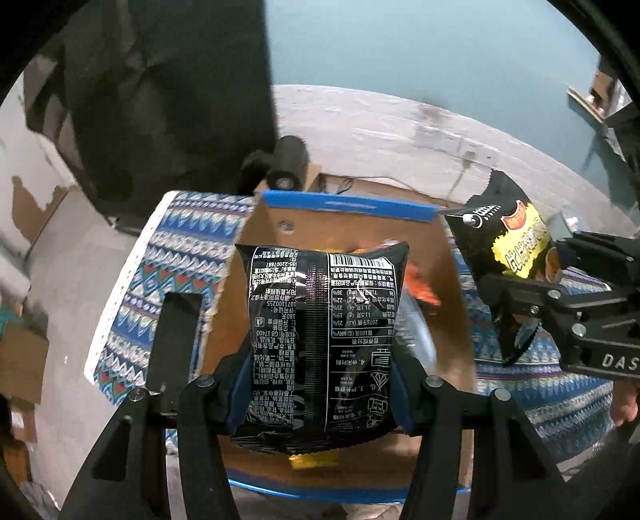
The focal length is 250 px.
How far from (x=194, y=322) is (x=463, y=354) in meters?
0.335

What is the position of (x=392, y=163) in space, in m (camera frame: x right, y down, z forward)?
(0.282, -0.406, 0.845)

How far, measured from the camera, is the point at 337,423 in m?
0.088

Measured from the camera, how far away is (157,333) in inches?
11.75

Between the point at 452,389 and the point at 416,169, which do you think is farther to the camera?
the point at 416,169

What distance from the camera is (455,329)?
0.211 metres

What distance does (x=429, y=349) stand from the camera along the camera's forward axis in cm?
18.2

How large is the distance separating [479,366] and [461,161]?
2.589 ft

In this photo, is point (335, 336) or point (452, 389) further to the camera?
point (335, 336)

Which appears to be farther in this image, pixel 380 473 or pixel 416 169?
pixel 416 169

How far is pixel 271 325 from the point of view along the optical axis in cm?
9.6

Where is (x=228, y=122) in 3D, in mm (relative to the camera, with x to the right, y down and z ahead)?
(-235, -382, 524)

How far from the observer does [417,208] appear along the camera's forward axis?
27.5 cm

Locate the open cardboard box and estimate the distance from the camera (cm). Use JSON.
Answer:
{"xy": [344, 208], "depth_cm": 29.4}

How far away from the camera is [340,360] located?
0.093 metres

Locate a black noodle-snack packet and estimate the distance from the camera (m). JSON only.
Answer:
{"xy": [324, 316], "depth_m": 0.098}

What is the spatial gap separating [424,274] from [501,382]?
201 mm

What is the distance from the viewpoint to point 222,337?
207mm

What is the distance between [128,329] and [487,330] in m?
0.540
